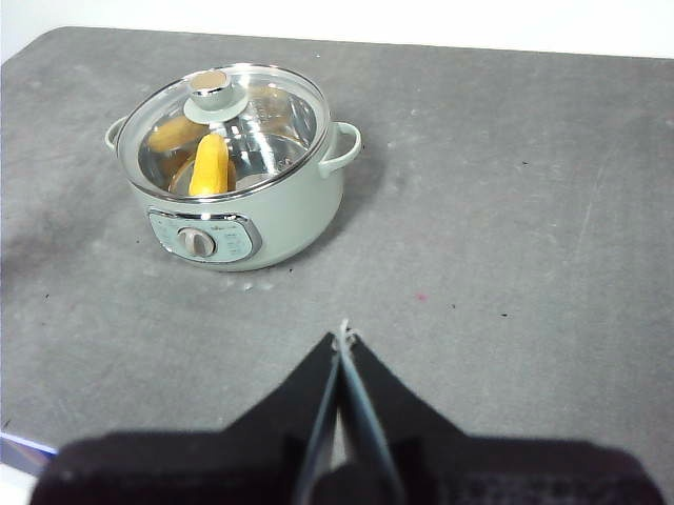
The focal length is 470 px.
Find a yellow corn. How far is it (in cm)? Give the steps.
Location: (211, 165)
Edges: (194, 164), (231, 166)
Apparent size = sqrt((231 - 194)^2 + (166 - 164)^2) = 37 px
Real size ≈ 4.6 cm
Depth = focal length * real size / apparent size = 470 * 4.6 / 37 = 58.4 cm
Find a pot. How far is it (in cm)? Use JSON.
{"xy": [236, 174], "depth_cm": 63.2}
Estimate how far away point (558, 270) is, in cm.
52.9
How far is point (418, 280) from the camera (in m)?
0.541
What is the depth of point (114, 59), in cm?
91.5
